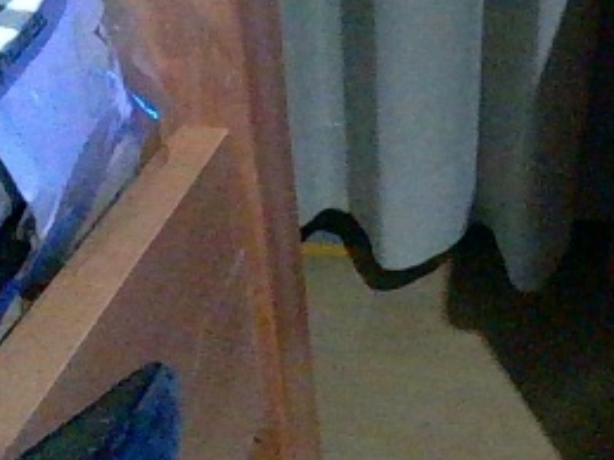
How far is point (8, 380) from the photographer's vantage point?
27.7cm

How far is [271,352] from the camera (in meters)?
0.481

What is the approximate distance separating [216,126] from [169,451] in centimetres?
31.3

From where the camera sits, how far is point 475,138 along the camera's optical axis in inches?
35.01

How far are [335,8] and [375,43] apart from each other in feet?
0.184

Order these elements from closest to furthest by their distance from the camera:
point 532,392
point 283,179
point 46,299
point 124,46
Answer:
point 46,299 < point 124,46 < point 283,179 < point 532,392

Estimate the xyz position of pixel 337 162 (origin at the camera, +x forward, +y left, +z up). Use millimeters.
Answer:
(946, -33, 67)

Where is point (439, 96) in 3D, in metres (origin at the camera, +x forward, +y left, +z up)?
(0.834, -0.119, 0.119)

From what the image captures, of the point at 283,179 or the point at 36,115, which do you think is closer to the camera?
the point at 36,115

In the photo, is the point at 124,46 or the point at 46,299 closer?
the point at 46,299

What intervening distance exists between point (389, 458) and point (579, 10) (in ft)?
1.307

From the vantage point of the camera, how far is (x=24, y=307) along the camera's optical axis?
315 mm

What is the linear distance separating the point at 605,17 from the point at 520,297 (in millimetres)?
280

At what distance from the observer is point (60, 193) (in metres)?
0.319

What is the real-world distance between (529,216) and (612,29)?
0.623 feet

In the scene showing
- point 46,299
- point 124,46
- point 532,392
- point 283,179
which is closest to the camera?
point 46,299

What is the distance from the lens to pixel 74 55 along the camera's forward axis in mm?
335

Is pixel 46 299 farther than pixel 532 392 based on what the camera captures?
No

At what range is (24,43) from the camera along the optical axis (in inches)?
11.80

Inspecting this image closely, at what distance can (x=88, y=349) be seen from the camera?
0.294 metres

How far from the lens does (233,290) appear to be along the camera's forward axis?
0.438 metres

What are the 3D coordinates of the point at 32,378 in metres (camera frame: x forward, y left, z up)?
(0.278, 0.074, -0.041)

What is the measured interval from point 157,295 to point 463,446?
476mm
